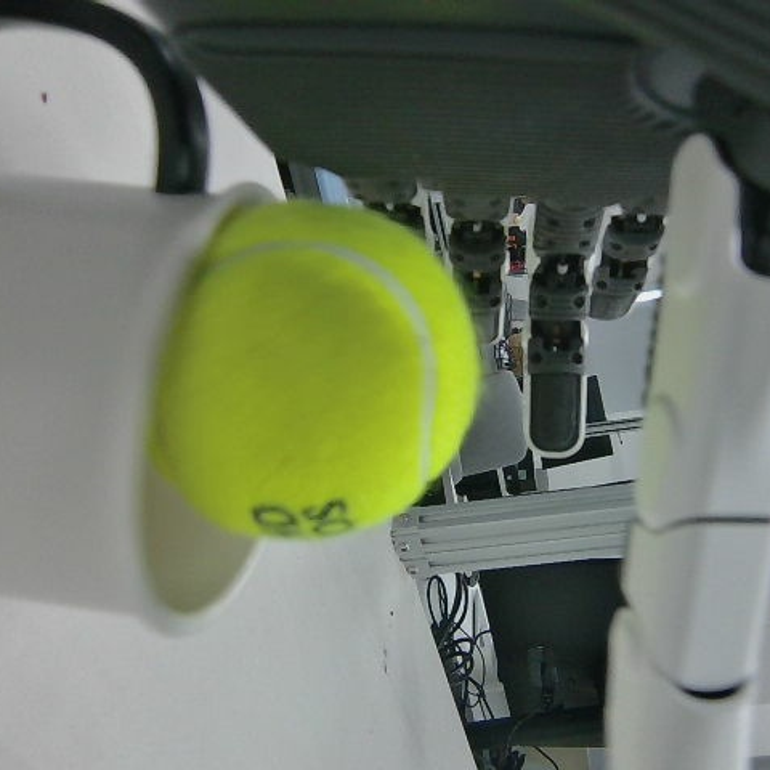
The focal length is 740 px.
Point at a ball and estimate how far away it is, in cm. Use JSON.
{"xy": [318, 395], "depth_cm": 12.4}
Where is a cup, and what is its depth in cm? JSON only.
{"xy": [60, 401], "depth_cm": 12.3}
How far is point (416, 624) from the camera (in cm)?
72.0
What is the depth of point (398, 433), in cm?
13.0
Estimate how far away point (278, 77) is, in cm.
8.3
